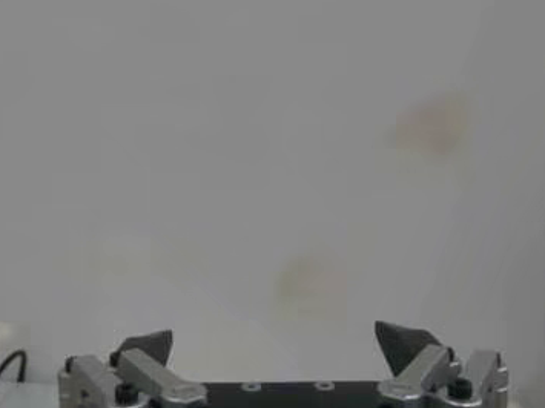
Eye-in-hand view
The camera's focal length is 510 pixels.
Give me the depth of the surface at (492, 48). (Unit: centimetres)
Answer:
54.6 cm.
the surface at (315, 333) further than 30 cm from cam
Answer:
Yep.
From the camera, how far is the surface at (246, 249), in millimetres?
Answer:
587 mm.
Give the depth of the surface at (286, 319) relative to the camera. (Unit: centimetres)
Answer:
60.2 cm.
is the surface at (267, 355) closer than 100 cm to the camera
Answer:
Yep.
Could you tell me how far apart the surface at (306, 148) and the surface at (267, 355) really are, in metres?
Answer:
0.253 m.
